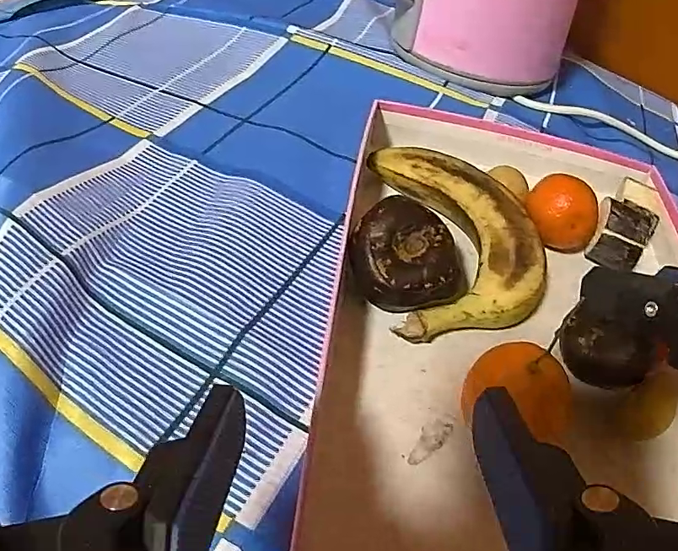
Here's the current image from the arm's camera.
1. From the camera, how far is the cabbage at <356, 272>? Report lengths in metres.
Not in the image.
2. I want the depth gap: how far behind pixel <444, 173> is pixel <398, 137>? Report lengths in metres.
Approximately 0.045 m.
